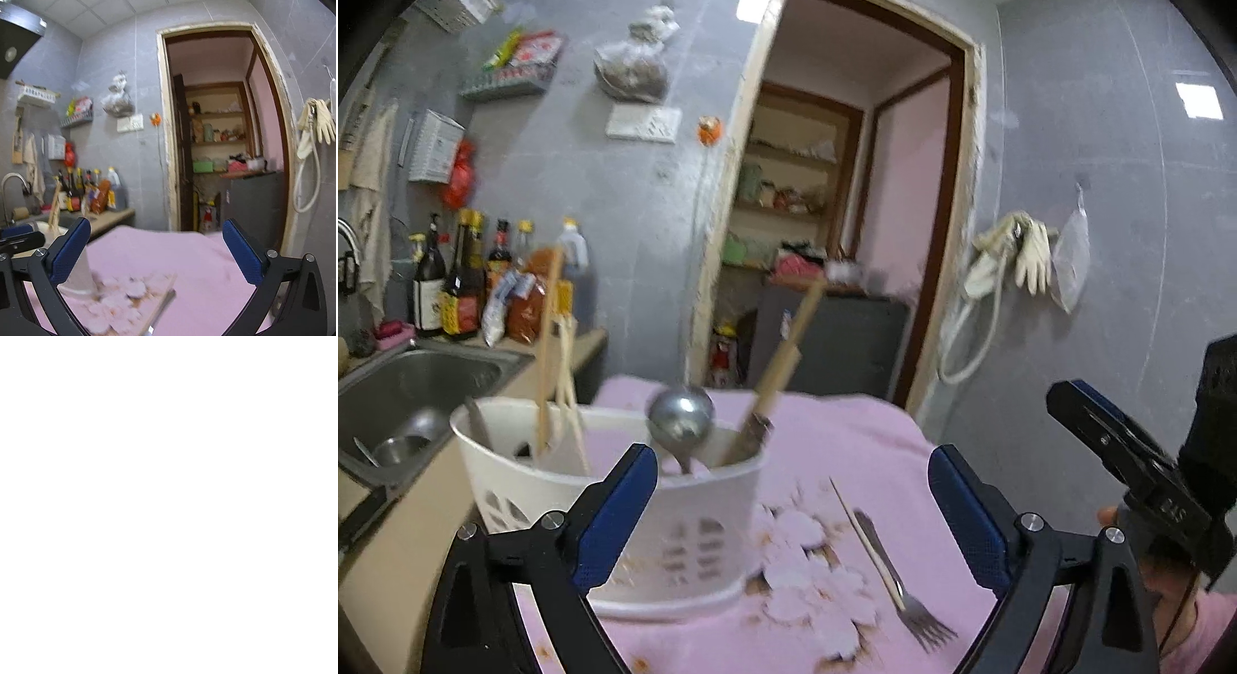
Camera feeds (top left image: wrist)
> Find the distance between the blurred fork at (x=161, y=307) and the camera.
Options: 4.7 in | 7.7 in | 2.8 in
7.7 in
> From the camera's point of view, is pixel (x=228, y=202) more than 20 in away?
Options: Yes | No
Yes
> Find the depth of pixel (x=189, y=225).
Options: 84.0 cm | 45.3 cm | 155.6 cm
155.6 cm
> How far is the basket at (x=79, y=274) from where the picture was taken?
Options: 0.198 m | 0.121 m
0.198 m
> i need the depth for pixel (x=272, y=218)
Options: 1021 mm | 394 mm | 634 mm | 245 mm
1021 mm
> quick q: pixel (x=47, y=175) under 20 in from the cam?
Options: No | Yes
No
